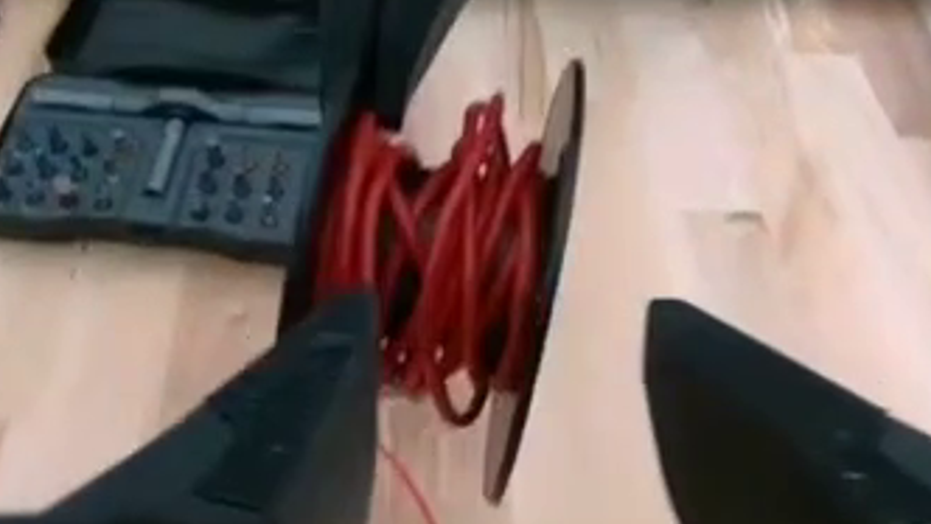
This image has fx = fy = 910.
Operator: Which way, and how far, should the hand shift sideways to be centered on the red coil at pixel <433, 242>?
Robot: 1 cm to the left
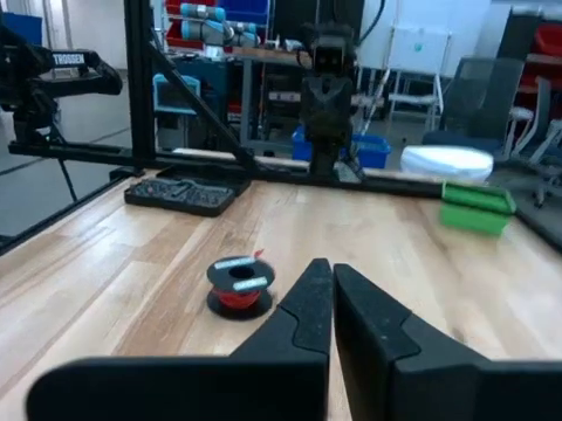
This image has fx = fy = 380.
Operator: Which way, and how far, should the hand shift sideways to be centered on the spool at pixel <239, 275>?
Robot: 7 cm to the left
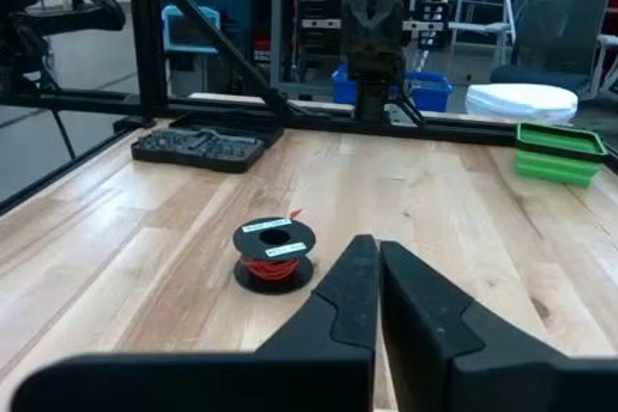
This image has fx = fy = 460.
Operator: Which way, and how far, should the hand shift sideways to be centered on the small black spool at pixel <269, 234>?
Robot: 7 cm to the left
